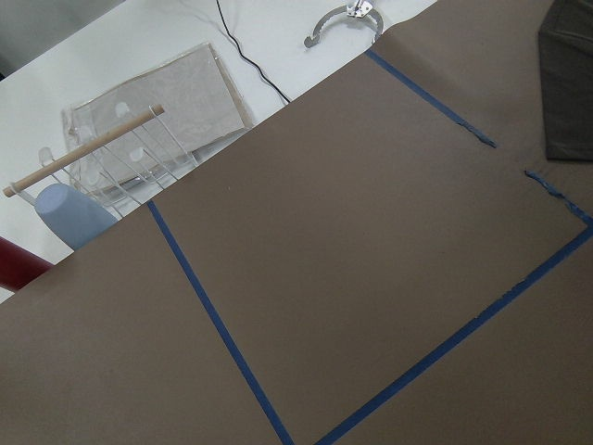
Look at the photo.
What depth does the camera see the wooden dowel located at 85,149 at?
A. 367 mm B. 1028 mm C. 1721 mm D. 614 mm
D.
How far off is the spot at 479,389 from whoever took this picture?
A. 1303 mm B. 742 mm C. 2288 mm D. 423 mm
D.
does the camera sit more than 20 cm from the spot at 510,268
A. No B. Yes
B.
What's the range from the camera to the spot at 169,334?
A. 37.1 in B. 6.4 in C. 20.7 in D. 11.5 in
C.
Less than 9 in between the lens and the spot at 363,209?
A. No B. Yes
A.
